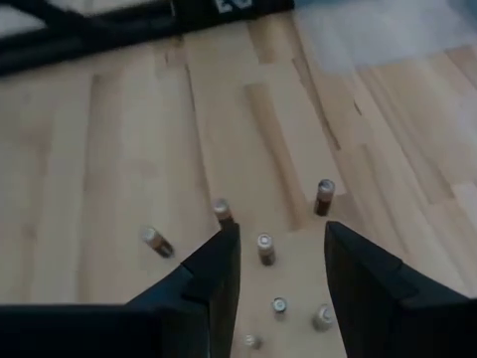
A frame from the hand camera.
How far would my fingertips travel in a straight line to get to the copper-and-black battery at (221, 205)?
about 167 mm
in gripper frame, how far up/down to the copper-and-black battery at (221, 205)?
59 mm down
